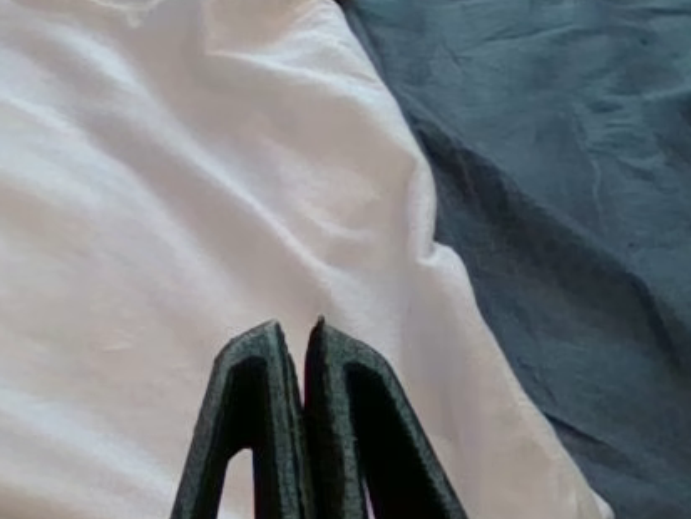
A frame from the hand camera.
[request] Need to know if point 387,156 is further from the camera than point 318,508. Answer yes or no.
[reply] Yes
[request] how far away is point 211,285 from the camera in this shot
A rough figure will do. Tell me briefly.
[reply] Its depth is about 38 cm.
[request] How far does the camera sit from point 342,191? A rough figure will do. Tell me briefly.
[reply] Roughly 42 cm from the viewpoint.
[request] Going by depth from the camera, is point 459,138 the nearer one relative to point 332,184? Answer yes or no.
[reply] No
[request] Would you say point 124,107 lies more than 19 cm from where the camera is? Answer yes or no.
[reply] Yes
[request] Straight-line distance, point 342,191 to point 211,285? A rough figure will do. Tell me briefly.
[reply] It's about 7 cm.
